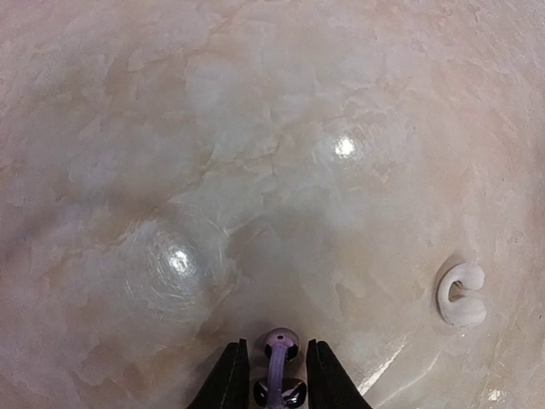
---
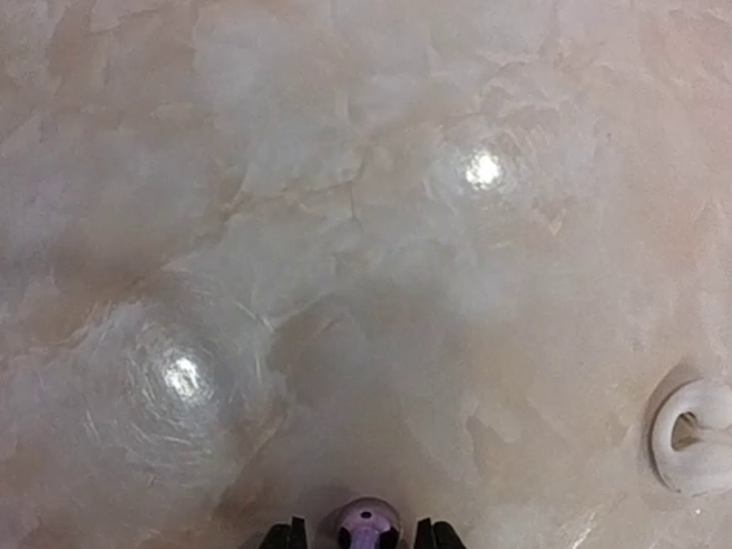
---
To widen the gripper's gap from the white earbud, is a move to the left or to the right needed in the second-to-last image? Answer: Left
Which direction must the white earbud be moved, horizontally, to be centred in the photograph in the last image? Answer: Left
